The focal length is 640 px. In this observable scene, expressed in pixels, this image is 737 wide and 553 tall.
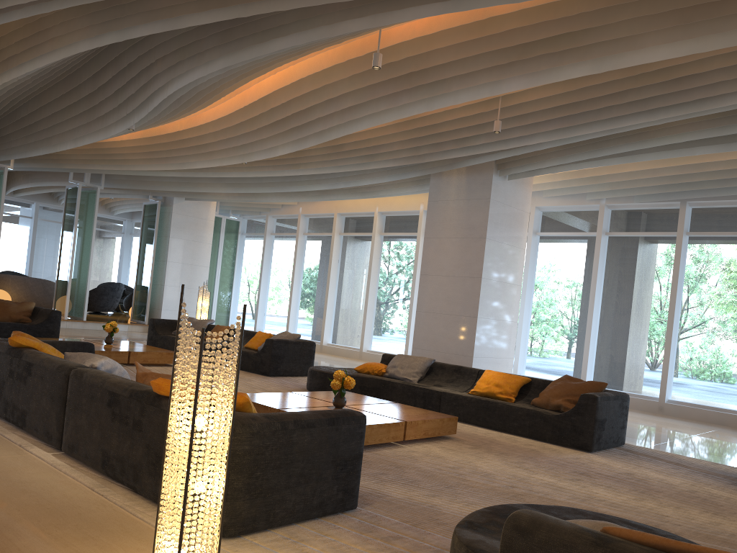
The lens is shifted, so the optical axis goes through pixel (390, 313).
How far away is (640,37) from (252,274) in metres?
14.4

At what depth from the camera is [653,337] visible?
35.5ft

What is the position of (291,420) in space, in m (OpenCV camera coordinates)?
(-0.51, 0.55, 3.27)

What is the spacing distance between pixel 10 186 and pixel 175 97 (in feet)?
44.0

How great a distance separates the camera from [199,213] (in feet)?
55.5

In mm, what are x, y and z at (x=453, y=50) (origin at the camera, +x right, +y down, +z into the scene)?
(625, -2635, 6391)

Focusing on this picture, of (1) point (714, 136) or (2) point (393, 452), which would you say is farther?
(1) point (714, 136)

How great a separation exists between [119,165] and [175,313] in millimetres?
4630

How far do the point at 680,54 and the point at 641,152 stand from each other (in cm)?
326

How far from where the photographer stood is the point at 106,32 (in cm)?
620

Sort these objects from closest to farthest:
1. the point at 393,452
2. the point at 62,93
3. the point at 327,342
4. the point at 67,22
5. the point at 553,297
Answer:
the point at 393,452 < the point at 67,22 < the point at 62,93 < the point at 553,297 < the point at 327,342

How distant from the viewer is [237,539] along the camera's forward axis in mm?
3062

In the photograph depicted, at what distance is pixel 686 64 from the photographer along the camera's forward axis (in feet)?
20.2

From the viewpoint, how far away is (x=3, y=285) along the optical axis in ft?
54.3

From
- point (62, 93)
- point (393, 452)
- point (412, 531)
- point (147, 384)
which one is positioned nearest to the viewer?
point (412, 531)

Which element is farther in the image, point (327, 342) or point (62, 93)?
point (327, 342)

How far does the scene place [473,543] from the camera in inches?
96.9

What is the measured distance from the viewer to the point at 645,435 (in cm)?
790

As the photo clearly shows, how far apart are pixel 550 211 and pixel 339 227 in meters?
5.71

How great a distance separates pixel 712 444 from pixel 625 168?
4.65 metres

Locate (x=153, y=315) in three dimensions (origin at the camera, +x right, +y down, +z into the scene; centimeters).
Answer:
(-616, 6, 1660)

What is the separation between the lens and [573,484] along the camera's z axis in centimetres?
492

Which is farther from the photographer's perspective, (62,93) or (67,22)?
(62,93)
